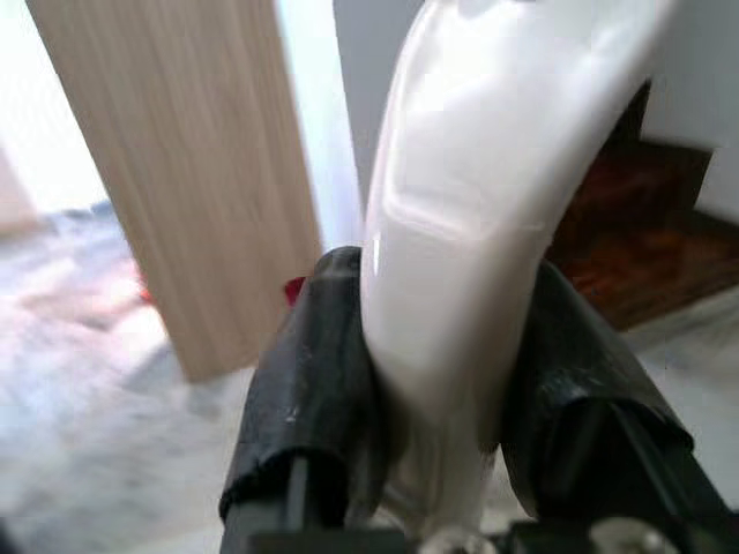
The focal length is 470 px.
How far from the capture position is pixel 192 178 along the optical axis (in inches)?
41.92

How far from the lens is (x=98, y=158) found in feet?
3.26

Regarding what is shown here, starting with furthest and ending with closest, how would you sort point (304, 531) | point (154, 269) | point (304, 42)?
point (154, 269) > point (304, 42) > point (304, 531)

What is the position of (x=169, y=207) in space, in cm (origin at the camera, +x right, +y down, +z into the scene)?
(-46.9, -14.6, 108.0)

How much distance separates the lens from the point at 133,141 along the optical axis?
996mm

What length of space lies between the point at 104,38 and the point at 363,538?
1104mm

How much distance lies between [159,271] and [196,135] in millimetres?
350

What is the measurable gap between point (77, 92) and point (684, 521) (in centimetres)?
114.1

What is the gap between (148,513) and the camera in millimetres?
950

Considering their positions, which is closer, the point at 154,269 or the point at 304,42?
the point at 304,42

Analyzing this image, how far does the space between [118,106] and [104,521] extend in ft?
2.79

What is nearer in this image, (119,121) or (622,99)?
(622,99)

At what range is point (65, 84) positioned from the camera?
3.019ft

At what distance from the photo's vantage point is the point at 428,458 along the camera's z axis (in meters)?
0.07

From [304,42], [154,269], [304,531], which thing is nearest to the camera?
[304,531]

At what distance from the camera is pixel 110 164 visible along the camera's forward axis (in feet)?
3.29

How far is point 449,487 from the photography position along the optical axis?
2.83 inches

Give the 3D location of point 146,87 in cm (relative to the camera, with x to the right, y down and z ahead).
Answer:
(-46.4, -37.7, 95.8)

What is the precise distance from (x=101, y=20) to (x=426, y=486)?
110.4cm

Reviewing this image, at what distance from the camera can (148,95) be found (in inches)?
38.05

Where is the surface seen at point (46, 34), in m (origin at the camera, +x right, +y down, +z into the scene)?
(-0.614, -0.446, 0.883)

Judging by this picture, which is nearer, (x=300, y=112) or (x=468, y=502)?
(x=468, y=502)

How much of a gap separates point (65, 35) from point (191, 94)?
0.24m
